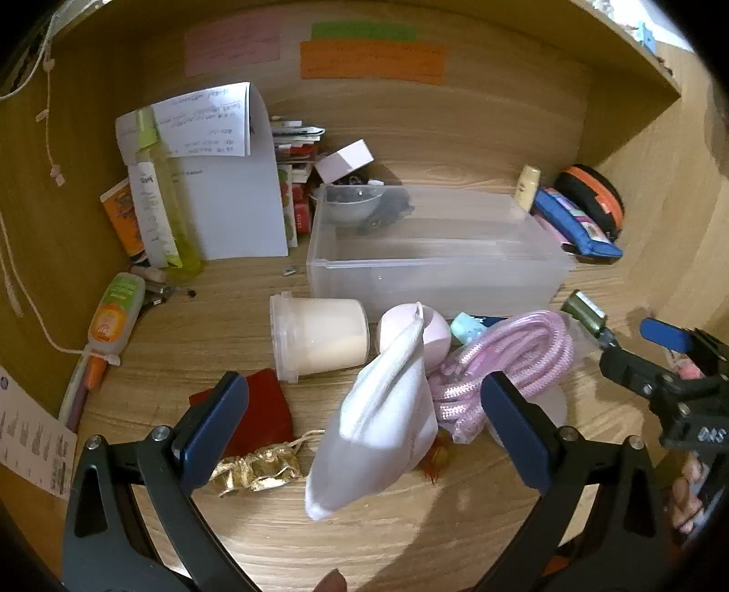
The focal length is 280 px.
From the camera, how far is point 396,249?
1.135 ft

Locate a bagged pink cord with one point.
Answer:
[506,359]

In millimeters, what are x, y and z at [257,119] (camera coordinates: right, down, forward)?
(-99, -163, 209)

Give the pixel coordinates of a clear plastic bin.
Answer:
[437, 269]

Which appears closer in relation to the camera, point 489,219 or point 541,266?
point 541,266

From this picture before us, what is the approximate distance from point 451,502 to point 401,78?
476 mm

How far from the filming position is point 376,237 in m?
0.362

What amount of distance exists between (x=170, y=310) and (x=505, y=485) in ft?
1.142

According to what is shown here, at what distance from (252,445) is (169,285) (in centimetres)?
21.7

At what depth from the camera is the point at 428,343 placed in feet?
0.626

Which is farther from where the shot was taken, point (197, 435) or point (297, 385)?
point (297, 385)

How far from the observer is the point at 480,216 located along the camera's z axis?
1.154ft

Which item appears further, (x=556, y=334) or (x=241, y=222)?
(x=241, y=222)

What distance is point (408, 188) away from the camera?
1.035ft

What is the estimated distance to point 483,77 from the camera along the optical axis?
30.9 centimetres

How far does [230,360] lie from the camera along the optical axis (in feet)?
0.712

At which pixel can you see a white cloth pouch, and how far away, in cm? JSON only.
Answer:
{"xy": [382, 423], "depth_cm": 11.9}

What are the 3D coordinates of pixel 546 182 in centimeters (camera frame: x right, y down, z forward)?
(36.9, -23.0, 44.5)

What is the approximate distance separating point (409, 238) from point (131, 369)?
36.5 cm

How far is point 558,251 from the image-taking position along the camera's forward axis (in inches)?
10.20

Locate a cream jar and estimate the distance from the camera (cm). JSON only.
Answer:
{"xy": [318, 334], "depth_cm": 17.9}
